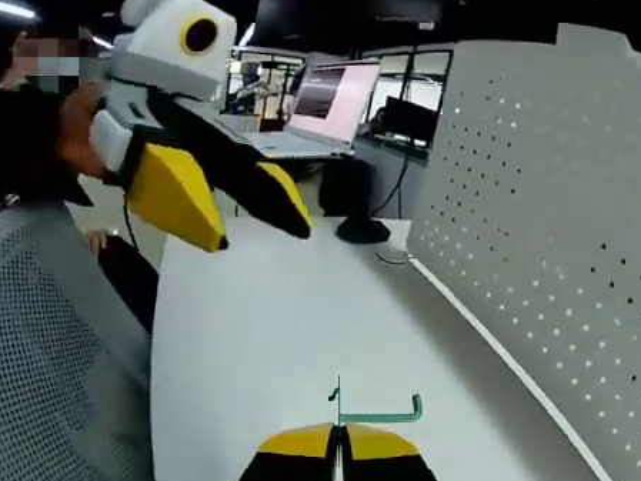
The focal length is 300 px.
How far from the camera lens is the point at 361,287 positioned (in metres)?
0.393

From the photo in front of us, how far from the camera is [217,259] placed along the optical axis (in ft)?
1.324

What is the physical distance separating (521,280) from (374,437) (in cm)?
28.7

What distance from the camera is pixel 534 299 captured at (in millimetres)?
264

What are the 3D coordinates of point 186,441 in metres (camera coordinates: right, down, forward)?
(-0.100, 0.141, 0.167)

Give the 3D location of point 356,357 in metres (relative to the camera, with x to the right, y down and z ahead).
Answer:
(0.034, 0.113, 0.276)

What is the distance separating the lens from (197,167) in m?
0.102

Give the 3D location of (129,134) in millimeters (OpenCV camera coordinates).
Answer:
(-73, -43, 95)

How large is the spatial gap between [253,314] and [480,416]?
0.836 ft

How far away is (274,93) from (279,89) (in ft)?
0.304

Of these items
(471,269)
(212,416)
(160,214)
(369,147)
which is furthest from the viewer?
(369,147)

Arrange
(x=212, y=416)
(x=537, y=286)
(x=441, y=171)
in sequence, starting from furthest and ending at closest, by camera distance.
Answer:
(x=441, y=171)
(x=537, y=286)
(x=212, y=416)

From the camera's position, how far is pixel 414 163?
2.182m

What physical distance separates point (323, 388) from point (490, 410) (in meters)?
0.167

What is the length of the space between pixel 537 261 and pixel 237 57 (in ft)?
19.091

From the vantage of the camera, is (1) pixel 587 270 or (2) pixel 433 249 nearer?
(1) pixel 587 270

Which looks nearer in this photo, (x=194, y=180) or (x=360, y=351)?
(x=194, y=180)

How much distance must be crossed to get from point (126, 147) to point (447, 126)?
0.416 m

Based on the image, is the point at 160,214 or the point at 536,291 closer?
the point at 160,214

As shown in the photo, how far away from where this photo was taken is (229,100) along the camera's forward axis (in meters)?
4.263

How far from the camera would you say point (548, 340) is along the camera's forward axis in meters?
0.239

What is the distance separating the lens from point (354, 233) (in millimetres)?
516

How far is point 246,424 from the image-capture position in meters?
0.193
